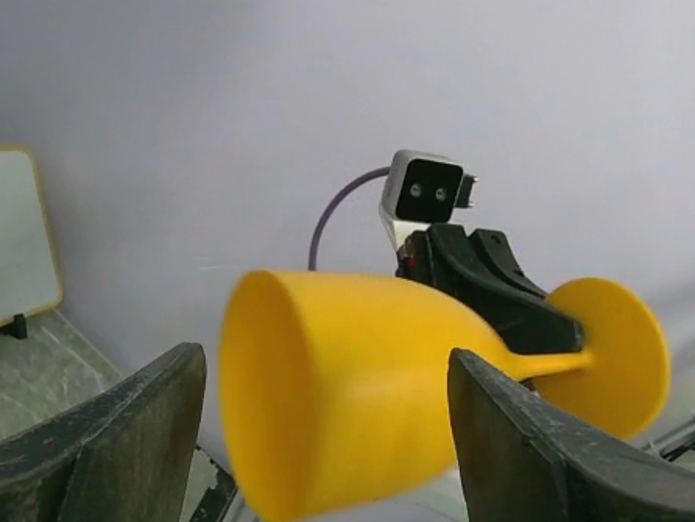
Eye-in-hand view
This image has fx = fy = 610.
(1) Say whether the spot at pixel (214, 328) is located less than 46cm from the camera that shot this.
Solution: nope
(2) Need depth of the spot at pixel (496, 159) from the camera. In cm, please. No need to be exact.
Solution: The camera is 75cm from the spot at pixel (496, 159).
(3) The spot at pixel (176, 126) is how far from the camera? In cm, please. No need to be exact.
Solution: Somewhere near 78cm.
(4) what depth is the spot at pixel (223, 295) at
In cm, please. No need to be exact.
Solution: Around 84cm.
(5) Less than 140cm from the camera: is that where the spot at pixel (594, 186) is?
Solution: yep
